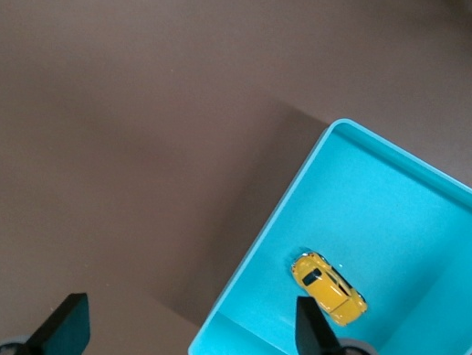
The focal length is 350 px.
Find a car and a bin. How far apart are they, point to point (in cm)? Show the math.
Car: pixel (328, 286), depth ~ 43.1 cm
Bin: pixel (398, 192), depth ~ 43.1 cm
Difference in the image plane ~ 14.4 cm
Depth difference = 43.1 - 43.1 = 0.0 cm
Distance = sqrt(difference in the image plane**2 + depth difference**2) = sqrt(14.4**2 + 0.0**2) = 14.4 cm
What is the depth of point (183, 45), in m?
0.446
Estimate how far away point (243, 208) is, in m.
0.471
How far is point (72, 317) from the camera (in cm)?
13.3
